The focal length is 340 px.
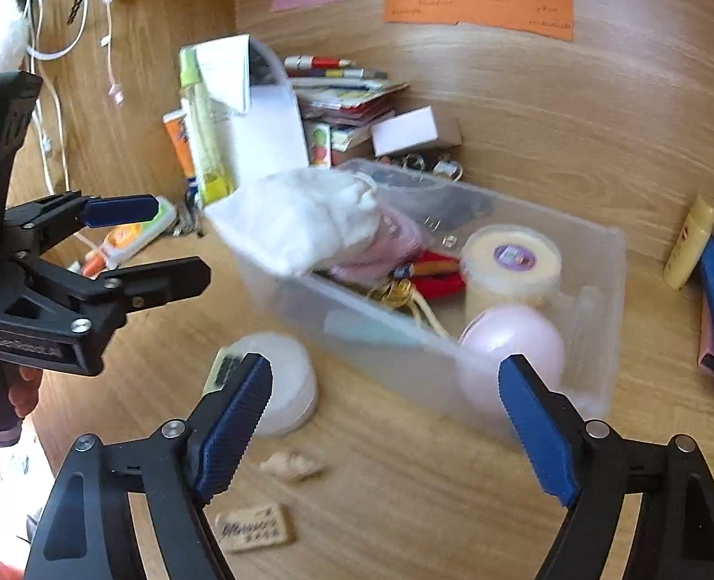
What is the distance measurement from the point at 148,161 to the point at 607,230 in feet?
1.734

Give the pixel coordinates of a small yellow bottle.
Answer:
[689, 250]

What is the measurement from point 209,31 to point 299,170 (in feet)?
1.229

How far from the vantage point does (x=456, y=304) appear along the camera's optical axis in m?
0.254

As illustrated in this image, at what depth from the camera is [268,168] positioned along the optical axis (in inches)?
14.41

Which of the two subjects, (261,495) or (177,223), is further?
(177,223)

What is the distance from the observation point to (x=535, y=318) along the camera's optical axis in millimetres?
161

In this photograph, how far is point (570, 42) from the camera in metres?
0.210

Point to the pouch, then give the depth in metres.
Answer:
[301,220], 0.184 metres

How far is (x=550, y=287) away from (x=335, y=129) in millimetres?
253

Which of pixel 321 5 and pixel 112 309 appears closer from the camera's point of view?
pixel 112 309

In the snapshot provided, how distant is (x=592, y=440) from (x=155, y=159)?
51.9 cm

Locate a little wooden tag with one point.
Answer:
[257,529]

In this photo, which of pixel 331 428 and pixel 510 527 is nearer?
pixel 510 527

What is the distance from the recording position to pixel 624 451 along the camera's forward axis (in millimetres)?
54

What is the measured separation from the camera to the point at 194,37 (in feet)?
1.137

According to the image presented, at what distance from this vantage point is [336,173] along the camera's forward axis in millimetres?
230

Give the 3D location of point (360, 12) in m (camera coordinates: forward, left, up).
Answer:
(0.302, 0.004, 0.325)

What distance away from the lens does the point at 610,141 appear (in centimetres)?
24.7

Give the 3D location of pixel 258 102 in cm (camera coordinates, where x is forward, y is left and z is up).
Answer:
(31.1, 10.8, 19.6)
